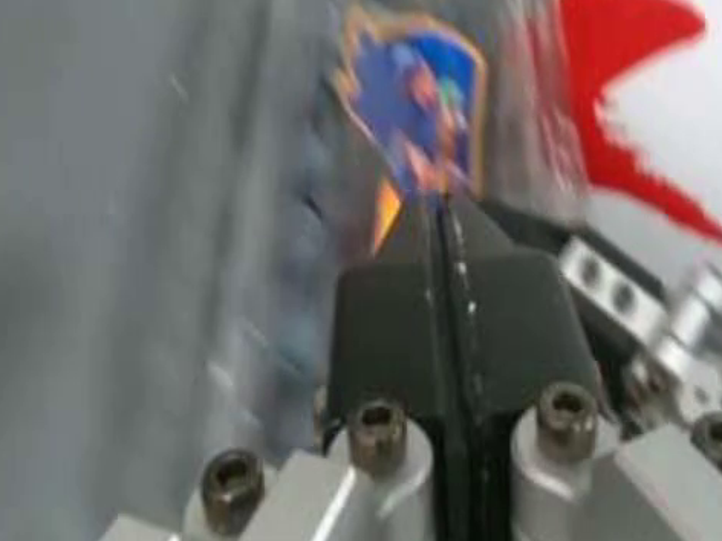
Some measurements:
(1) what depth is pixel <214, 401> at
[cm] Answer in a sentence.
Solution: Seen from the camera, pixel <214, 401> lies at a depth of 18.0 centimetres.
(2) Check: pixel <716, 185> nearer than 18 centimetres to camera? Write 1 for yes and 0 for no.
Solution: 0
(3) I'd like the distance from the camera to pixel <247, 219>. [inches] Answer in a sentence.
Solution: The estimated depth of pixel <247, 219> from the camera is 8.1 inches.
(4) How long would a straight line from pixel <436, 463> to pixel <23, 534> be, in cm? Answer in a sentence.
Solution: The actual distance between pixel <436, 463> and pixel <23, 534> is close to 8.6 centimetres.
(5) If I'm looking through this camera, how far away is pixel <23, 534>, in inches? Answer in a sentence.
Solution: Measured from the camera, pixel <23, 534> is 5.5 inches away.
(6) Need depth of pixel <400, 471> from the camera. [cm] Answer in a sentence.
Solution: In this image, the depth of pixel <400, 471> is roughly 8.8 centimetres.
